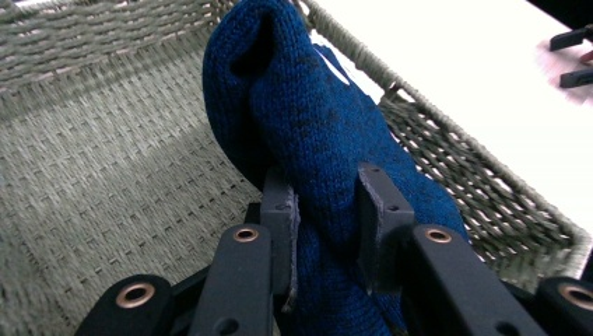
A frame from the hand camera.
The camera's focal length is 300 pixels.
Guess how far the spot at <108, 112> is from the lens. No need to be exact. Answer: 0.28 m
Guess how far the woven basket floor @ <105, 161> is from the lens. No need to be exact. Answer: 0.26 m
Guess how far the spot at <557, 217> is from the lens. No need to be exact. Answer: 0.19 m
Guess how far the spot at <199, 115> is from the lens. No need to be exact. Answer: 0.30 m
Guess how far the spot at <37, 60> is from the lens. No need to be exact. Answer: 0.27 m
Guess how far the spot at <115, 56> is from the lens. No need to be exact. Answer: 0.31 m
